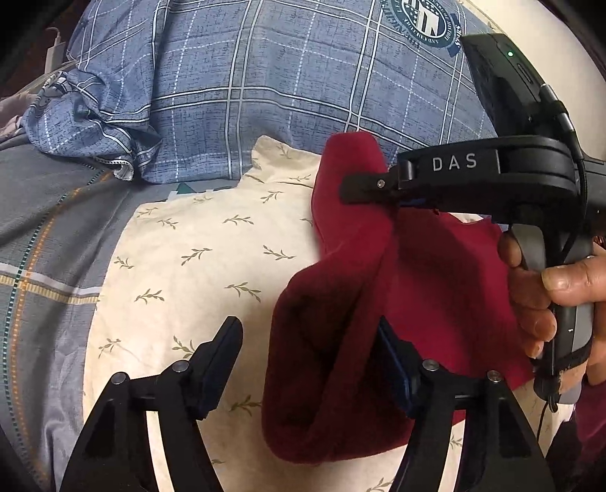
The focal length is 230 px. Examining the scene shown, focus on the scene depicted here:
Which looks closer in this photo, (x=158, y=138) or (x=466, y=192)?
(x=466, y=192)

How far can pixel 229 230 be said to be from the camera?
0.19m

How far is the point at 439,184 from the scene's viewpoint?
0.08m

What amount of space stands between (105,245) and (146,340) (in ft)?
0.41

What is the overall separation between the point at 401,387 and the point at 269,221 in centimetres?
17.2

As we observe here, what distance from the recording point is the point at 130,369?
0.10 meters

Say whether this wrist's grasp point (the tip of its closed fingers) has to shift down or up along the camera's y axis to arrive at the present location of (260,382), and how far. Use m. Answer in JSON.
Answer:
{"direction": "down", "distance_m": 0.037}

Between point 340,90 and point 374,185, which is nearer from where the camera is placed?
point 374,185

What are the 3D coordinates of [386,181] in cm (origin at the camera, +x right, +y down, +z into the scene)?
(4.4, -4.2, 11.7)

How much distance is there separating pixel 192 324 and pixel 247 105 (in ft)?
0.75

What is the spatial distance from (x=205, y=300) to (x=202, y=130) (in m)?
0.20

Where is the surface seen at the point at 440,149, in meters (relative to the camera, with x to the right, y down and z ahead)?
(0.054, -0.044, 0.075)

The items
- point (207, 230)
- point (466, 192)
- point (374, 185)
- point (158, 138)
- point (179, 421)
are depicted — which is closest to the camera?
point (179, 421)

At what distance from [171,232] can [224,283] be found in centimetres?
7.4

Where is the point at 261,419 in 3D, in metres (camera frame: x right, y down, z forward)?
(-0.024, 0.089, 0.106)

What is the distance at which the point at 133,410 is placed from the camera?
0.05m

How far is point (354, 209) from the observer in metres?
0.14

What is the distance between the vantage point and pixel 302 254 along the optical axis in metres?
0.19

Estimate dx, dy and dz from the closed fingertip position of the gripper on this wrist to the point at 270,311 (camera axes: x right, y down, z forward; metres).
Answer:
(-0.023, 0.000, 0.020)

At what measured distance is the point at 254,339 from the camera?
5.35 inches

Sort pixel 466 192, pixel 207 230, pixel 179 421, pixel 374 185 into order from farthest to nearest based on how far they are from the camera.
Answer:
pixel 207 230, pixel 374 185, pixel 466 192, pixel 179 421

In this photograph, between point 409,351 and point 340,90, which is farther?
point 340,90

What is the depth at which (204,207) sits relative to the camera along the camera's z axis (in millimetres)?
202

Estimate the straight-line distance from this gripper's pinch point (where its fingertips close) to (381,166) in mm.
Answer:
110

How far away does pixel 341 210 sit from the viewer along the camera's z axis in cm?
15.0

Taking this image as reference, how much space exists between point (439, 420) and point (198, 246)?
185 mm

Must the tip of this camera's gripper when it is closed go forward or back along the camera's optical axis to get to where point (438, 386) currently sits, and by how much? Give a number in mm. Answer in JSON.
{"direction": "back", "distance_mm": 72}
